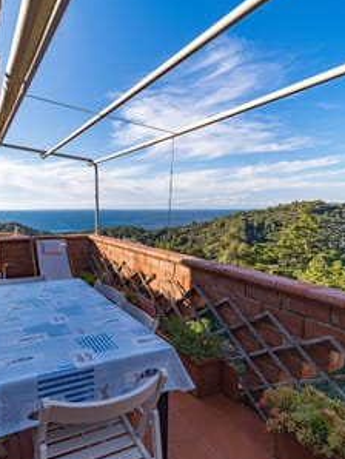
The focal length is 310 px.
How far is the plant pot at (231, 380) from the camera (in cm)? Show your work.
Opposite edges: (227, 360), (233, 399)
Physical span ~ 28.4 cm
Span in pixels = sqrt((233 - 227)**2 + (399 - 360)**2) = 39 px
Depth = focal length * physical span / span in pixels = 310 * 28.4 / 39 = 225.7 cm
